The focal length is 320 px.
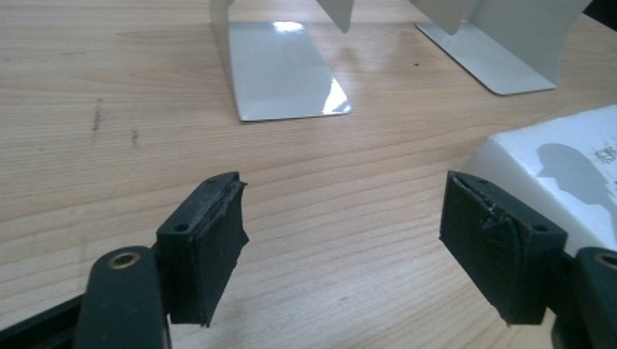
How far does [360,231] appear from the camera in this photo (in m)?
0.169

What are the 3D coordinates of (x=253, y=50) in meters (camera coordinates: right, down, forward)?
(-0.045, -0.102, 0.258)

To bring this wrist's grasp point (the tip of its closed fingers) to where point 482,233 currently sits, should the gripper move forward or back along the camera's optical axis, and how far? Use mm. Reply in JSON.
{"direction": "back", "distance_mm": 40}

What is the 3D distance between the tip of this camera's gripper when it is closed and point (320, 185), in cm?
7.1

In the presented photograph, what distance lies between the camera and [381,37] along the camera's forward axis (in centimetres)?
31.7

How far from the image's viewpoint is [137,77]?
0.711ft

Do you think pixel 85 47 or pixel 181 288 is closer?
pixel 181 288

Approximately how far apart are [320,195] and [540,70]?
11.44 inches

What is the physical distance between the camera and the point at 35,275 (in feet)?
0.425

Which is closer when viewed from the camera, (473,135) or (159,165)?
(159,165)

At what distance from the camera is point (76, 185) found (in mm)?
158

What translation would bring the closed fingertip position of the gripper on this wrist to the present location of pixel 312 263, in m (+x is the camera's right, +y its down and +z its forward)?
(-0.008, 0.036, 0.040)

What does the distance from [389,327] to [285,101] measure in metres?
0.157

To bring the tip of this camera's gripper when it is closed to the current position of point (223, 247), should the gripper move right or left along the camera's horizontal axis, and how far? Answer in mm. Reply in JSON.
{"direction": "left", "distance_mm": 30}

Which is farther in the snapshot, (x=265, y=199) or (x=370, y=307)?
(x=265, y=199)

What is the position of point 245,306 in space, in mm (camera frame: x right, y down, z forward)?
(-27, 57, 136)

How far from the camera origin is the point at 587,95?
0.314 m

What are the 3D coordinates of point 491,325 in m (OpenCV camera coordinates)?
(0.086, 0.071, 0.149)

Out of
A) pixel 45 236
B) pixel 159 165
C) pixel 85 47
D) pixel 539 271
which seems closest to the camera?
pixel 539 271

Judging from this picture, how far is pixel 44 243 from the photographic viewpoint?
13.8cm

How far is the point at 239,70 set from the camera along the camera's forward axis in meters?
0.237

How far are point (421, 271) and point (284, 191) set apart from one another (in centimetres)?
8.3

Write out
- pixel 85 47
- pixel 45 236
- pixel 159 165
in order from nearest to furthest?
pixel 45 236
pixel 159 165
pixel 85 47

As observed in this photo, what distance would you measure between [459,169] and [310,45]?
0.164 meters

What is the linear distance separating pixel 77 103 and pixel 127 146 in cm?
4.9

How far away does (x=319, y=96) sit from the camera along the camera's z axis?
0.236 metres

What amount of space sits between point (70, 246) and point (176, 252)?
0.112 metres
